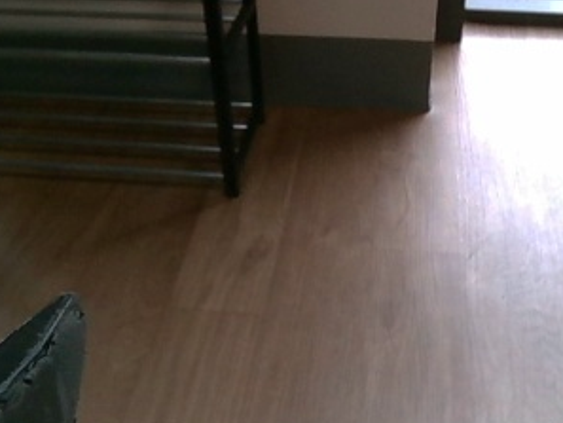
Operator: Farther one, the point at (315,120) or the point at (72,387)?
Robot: the point at (315,120)
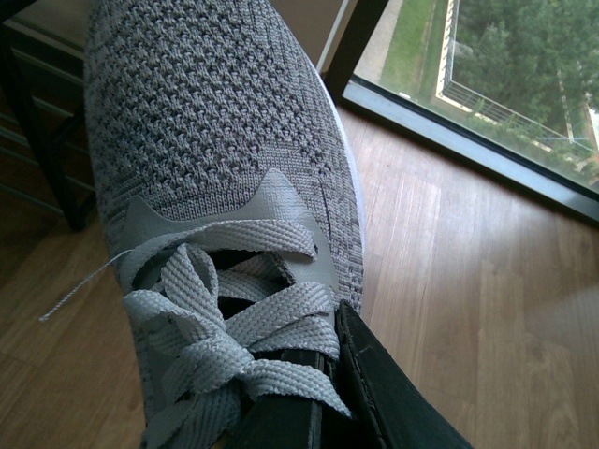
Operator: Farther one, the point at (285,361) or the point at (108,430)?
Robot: the point at (108,430)
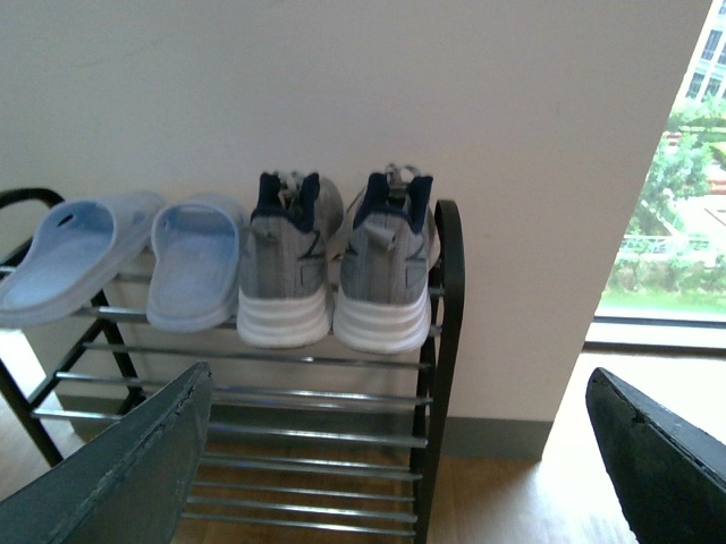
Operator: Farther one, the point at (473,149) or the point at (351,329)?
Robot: the point at (473,149)
